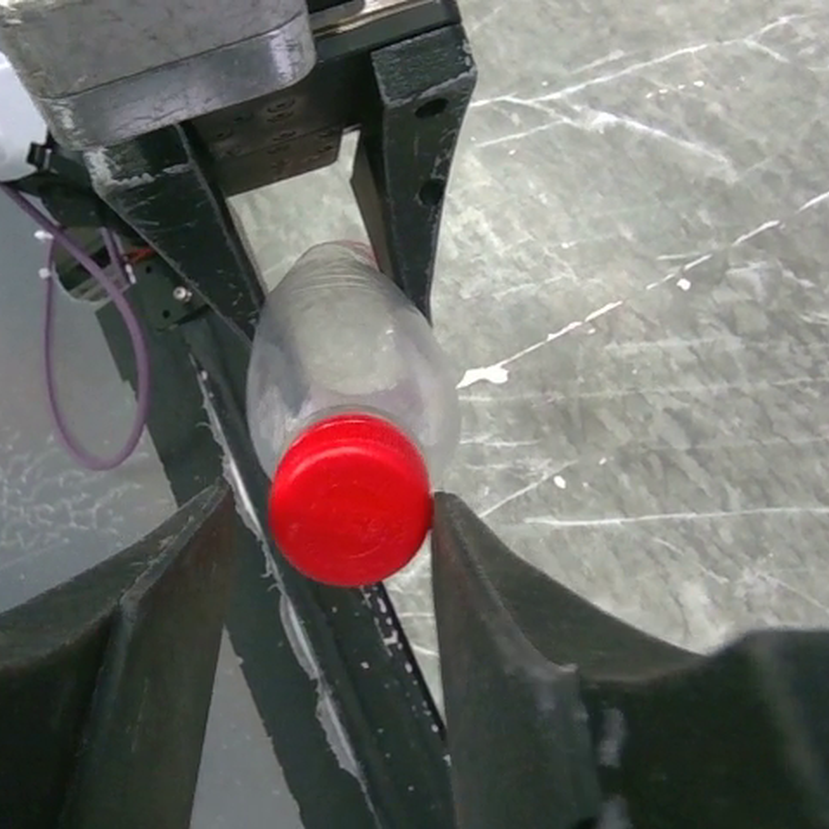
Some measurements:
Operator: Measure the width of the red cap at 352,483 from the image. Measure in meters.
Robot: about 0.030 m
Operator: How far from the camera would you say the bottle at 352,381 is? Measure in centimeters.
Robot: about 17.4 cm
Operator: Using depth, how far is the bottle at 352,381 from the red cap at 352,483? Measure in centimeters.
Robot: about 4.1 cm
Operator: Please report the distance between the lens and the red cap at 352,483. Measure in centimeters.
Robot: about 13.9 cm
